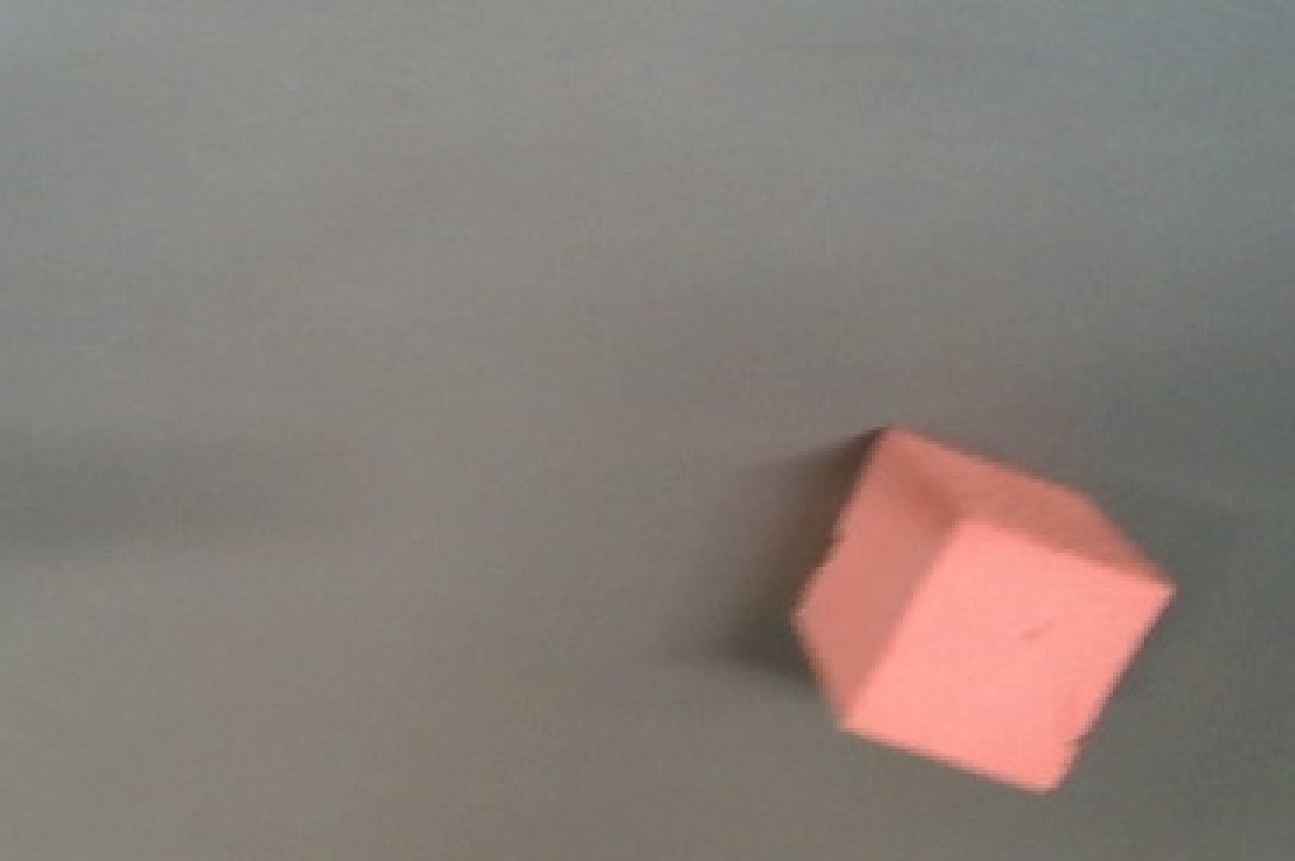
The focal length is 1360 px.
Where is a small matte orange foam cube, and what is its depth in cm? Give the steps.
Location: (974, 617)
Edges: (832, 550), (1114, 682)
Size in pixels = sqrt((1114 - 832)^2 + (682 - 550)^2) = 311 px
Physical size ≈ 7.7 cm
Distance from the camera = focal length * physical size / size in pixels = 1360 * 7.7 / 311 = 33.7 cm
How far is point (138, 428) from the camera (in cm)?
38.1
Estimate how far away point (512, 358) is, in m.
0.369
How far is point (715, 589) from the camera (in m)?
0.393
